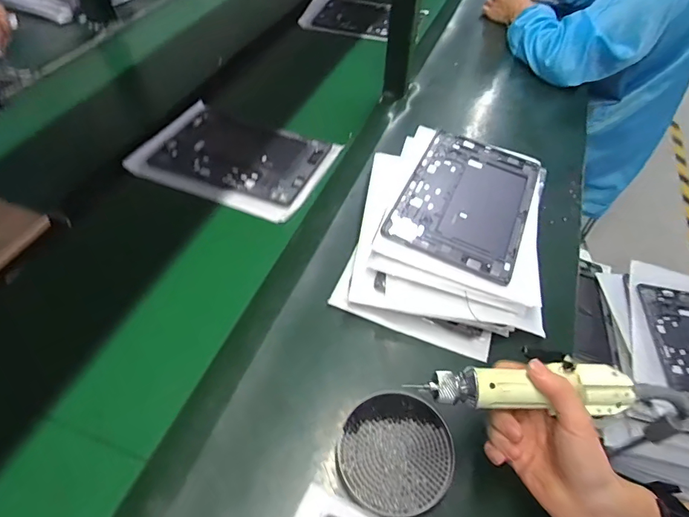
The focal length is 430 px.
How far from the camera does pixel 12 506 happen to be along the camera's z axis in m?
0.392

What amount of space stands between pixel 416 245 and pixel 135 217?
0.397 m

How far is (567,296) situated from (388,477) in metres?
0.344

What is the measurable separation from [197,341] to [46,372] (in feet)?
0.659

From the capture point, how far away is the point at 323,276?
551 millimetres

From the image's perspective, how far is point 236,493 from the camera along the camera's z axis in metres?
0.404

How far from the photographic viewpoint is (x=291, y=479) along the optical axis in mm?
420

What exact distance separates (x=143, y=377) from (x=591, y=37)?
950 millimetres

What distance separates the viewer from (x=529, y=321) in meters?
0.503

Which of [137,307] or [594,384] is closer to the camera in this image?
[594,384]

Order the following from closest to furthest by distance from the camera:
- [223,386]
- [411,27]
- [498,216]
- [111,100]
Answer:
[223,386]
[498,216]
[411,27]
[111,100]

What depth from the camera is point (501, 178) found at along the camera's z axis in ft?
2.028

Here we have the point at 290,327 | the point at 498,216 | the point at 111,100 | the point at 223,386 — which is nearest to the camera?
the point at 223,386

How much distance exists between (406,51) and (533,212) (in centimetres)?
37.4

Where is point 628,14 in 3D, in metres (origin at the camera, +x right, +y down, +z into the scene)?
(0.525, -0.450, 0.775)

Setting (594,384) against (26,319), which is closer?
(594,384)

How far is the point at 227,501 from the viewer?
1.309 ft

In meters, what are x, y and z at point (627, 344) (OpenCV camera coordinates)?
(0.473, 0.143, 0.699)

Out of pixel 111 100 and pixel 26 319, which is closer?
pixel 26 319

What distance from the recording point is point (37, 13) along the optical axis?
0.967 metres

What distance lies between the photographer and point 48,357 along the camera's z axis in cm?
56.4

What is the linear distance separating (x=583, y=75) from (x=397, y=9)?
0.432 meters

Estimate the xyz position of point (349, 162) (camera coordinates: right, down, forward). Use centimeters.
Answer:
(0.9, -15.6, 70.4)
